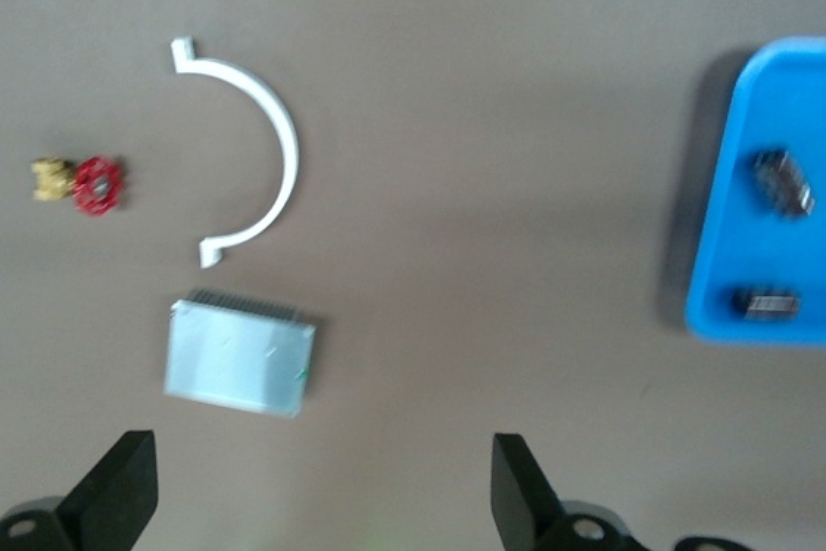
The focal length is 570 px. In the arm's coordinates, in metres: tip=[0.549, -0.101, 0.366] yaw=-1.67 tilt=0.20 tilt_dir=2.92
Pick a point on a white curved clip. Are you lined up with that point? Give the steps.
White curved clip: pixel (212, 248)
Going straight down, the gripper lands at: (357, 201)
Offset right in the picture ≈ -0.133 m
Offset up in the picture ≈ -0.036 m
Picture right, in the arm's axes = (cos(yaw), sin(yaw)) = (cos(-1.67), sin(-1.67)) = (-0.099, -0.995)
Picture up, in the arm's axes = (-sin(yaw), cos(yaw)) = (0.995, -0.099)
Move = offset right * picture right + offset up * picture up = -0.133 * (-0.099, -0.995) + (-0.036) * (0.995, -0.099) = (-0.023, 0.136) m
Goal = tip + move = (0.549, -0.101) + (-0.023, 0.136) = (0.526, 0.035) m
Distance to move = sqrt((-0.023)^2 + 0.136^2) = 0.138 m
Lined up (within 0.02 m)? 0.138 >= 0.02, so no
